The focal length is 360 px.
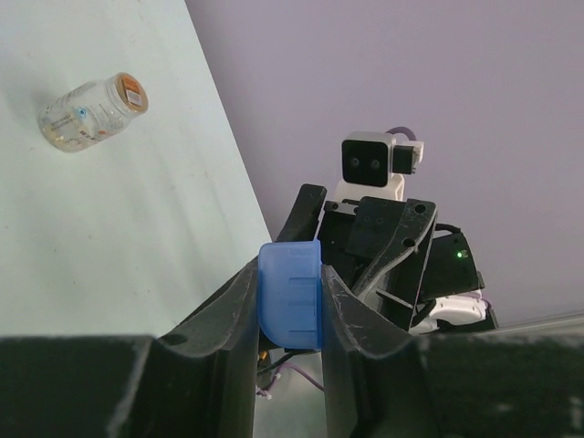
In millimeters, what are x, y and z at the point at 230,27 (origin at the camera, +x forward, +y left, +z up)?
(762, 139, 418)

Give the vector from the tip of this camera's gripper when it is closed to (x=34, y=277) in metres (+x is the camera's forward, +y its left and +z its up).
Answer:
(0.142, 0.214, -0.028)

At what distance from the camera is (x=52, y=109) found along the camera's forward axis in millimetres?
328

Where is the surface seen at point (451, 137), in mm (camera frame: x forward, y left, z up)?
(704, -310, 168)

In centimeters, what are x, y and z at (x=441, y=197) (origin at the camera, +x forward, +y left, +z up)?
(73.6, -30.2, 5.1)

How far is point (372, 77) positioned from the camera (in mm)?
714

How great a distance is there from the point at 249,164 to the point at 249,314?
0.749 meters

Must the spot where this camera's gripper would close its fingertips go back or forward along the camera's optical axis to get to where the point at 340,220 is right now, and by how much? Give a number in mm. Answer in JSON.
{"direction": "forward", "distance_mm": 153}

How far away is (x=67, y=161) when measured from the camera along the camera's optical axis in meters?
0.351

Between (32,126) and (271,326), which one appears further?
(32,126)

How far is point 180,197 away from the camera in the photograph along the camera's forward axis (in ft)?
1.670

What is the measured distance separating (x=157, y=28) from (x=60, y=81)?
0.271 meters

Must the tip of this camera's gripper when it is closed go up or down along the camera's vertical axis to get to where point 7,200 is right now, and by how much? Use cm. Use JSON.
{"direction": "up", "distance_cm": 3.5}

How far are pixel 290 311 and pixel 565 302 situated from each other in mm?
833

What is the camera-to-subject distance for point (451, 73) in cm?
67.7

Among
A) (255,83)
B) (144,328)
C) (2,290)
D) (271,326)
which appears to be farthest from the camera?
(255,83)

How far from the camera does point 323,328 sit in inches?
4.59

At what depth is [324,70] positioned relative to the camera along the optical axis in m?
0.735

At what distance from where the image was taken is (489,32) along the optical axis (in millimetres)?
643

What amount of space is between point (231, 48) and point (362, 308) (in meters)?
0.800

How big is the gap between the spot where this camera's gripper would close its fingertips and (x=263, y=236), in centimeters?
59.7

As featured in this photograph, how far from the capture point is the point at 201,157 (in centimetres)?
59.5

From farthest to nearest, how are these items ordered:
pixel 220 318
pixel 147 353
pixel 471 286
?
pixel 471 286 > pixel 220 318 > pixel 147 353

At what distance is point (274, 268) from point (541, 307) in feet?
2.702

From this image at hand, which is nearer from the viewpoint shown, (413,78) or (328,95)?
(413,78)

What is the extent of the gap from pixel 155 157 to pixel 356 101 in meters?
0.434
